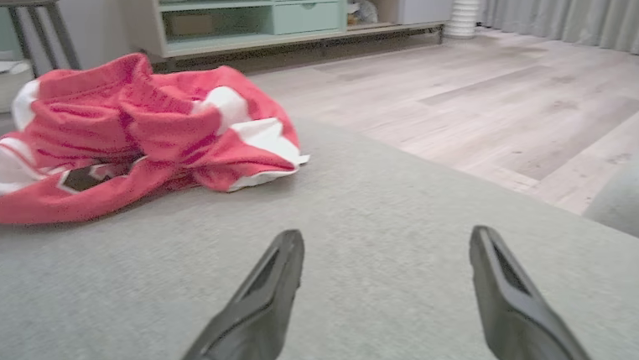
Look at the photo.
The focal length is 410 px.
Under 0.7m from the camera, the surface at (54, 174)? Yes.
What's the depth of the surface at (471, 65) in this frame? Roughly 2.41m.
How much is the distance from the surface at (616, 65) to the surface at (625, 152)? Roughly 1.59m.
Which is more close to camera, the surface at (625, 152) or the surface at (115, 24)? The surface at (625, 152).
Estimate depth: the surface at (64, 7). Roughly 1.94m.
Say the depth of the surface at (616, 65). Roughly 2.48m.
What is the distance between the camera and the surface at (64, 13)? Roughly 1.95m.
